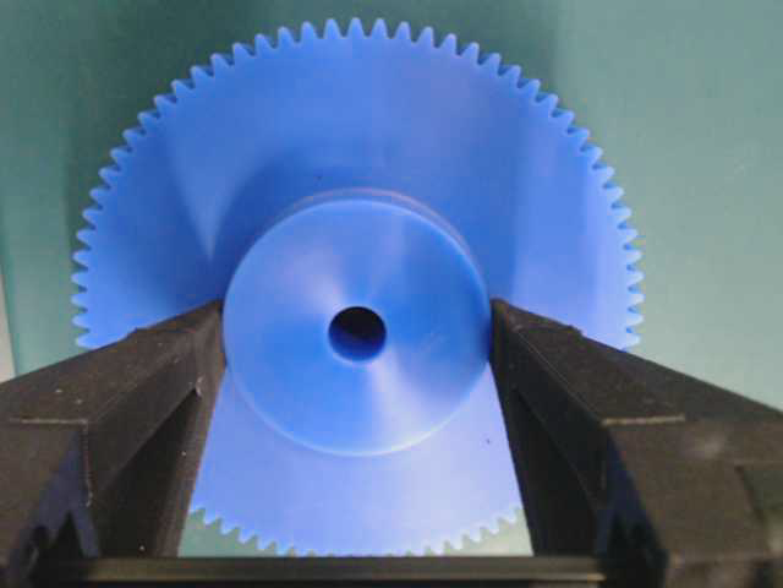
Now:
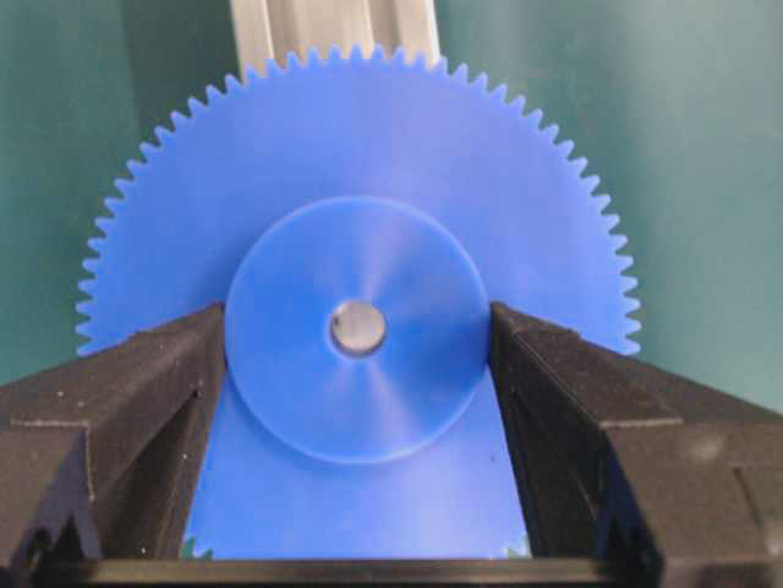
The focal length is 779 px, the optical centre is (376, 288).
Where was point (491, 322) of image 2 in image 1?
moved
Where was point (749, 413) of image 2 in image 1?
on the gripper
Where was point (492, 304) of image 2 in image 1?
moved
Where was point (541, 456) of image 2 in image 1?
on the gripper
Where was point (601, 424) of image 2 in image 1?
on the gripper
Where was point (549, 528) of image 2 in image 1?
on the gripper
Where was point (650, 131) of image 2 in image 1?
out of view
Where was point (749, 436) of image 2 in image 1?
on the gripper
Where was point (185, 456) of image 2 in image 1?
moved
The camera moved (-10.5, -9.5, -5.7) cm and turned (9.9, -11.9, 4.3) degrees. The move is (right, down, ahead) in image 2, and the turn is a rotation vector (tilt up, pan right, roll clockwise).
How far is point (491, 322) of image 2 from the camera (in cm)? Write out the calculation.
Match in image 1: it moved, so can't triangulate
Depth ≈ 16.1 cm
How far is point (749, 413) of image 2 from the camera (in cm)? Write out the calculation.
Match in image 1: it moves with the camera, so can't triangulate
Depth ≈ 9.9 cm
